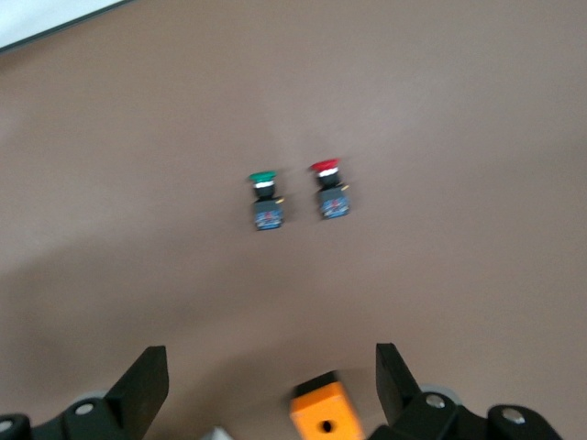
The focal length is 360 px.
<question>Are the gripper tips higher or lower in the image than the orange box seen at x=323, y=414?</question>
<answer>Higher</answer>
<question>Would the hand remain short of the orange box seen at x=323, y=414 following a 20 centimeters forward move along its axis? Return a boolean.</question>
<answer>True</answer>
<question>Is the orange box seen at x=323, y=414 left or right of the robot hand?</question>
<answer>right</answer>
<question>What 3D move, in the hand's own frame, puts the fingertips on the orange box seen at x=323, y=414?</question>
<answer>Right: 5.3 centimeters; down: 24.9 centimeters; forward: 30.4 centimeters</answer>
